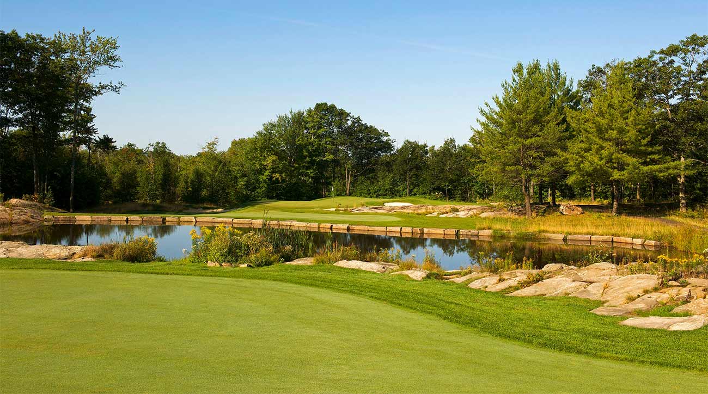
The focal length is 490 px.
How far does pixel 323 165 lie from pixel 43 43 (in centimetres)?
3382

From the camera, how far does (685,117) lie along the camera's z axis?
30672 millimetres

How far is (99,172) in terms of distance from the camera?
39.8 m

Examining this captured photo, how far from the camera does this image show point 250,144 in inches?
2197

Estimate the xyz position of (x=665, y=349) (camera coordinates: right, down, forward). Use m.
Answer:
(3.38, 1.65, 5.27)

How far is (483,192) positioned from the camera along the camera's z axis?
5075cm

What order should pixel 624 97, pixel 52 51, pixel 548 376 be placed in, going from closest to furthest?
1. pixel 548 376
2. pixel 624 97
3. pixel 52 51

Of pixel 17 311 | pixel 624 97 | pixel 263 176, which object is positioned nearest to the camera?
pixel 17 311

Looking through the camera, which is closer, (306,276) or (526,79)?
(306,276)

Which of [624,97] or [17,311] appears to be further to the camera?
[624,97]

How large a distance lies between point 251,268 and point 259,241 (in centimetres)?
219

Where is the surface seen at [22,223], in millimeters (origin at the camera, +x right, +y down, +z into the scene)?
(-19553, 1588, 28641)

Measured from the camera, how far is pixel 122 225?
2873 cm

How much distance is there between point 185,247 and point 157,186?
75.6ft

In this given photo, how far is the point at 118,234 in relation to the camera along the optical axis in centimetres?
2364

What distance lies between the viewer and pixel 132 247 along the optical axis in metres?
12.8

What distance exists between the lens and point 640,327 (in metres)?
6.21

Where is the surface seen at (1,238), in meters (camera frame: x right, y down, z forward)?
(-15.57, 1.84, 21.47)

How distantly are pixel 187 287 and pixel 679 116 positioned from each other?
33286mm

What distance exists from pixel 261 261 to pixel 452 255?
8799 mm

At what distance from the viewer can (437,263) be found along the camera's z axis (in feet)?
47.6

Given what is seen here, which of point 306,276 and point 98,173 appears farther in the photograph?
point 98,173

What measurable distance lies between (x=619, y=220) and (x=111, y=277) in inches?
989
